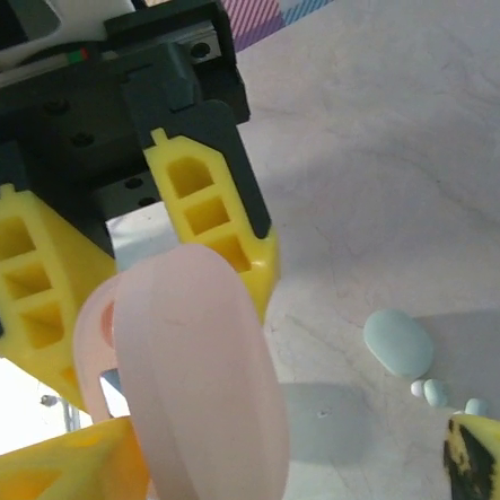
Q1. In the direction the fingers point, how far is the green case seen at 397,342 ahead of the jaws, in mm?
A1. around 214 millimeters

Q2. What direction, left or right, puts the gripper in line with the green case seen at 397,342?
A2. right

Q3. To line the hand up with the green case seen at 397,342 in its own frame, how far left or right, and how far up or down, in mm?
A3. right 81 millimeters, then down 126 millimeters

